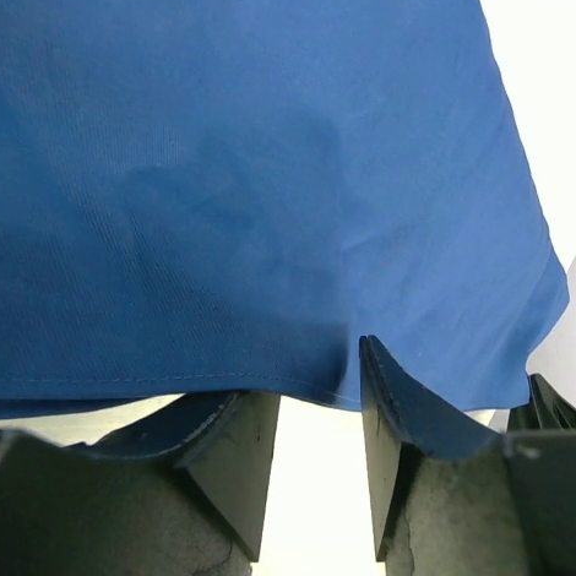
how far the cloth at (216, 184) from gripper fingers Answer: 2.3 inches.
